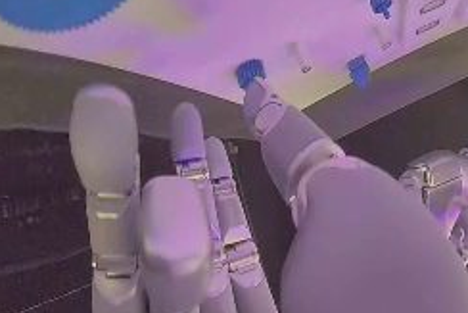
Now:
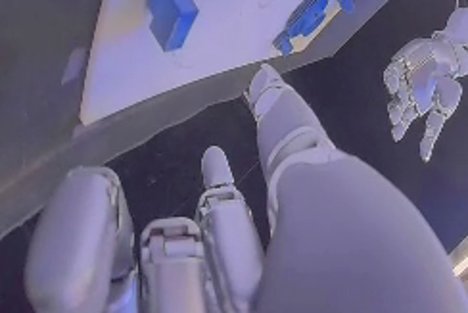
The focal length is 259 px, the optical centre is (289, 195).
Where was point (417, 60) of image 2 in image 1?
[441, 176]
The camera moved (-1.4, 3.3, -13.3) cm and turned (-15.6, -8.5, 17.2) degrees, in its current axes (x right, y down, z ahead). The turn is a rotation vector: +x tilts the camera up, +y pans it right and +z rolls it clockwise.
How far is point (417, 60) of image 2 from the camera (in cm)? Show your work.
Same point in image 1: (441, 176)
Lens distortion: too large to triangulate
Estimated depth ≈ 32.9 cm
